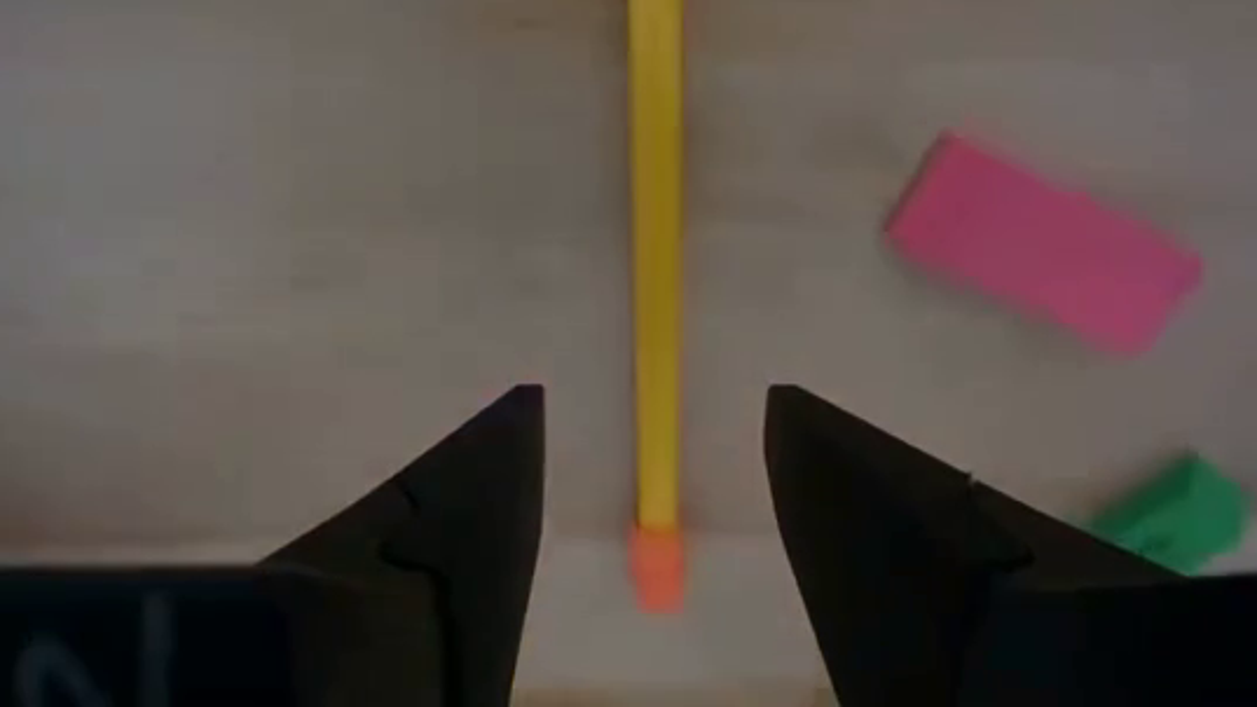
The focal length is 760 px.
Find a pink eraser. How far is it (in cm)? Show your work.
Pixel: (1014, 235)
Edges: (1019, 305), (1073, 191)
Apparent size = √((1073 - 1019)² + (305 - 191)²) = 126 px
Actual size ≈ 2.0 cm
Depth = focal length × actual size / apparent size = 760 × 2.0 / 126 = 12.1 cm
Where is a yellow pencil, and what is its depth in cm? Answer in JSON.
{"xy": [665, 591], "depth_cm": 15.2}
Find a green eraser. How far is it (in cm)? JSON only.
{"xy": [1176, 520], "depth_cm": 15.2}
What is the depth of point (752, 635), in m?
0.171
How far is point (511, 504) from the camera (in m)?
0.082
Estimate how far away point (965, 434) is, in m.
0.147
